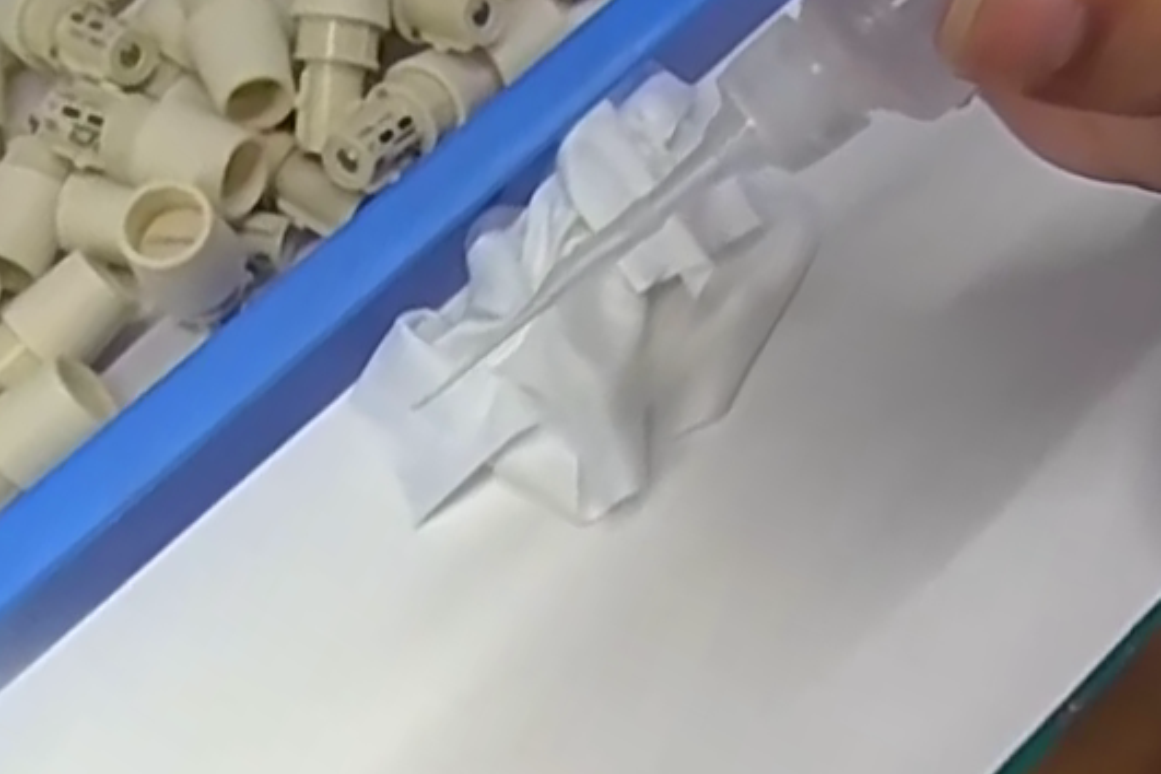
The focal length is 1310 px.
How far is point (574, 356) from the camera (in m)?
0.290
